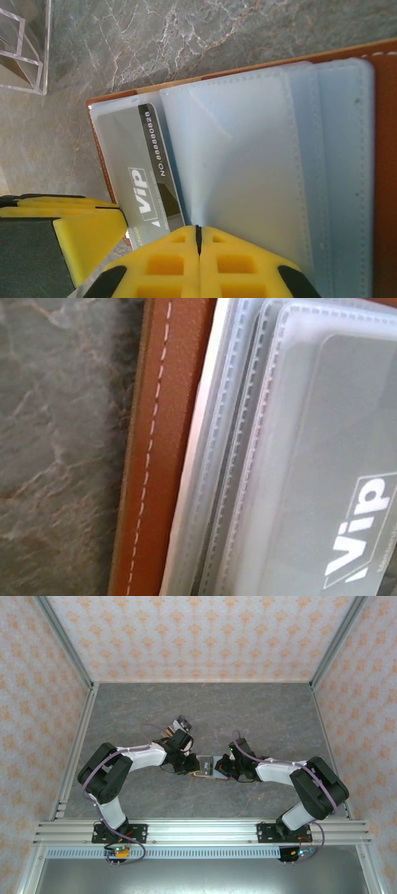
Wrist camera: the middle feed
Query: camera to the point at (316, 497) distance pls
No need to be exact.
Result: About 0.09 m
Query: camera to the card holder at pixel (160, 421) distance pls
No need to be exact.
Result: About 0.07 m
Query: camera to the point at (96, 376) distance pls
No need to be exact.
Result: About 0.07 m
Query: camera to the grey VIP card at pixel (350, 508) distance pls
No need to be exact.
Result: About 0.10 m
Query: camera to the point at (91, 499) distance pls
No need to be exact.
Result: About 0.08 m
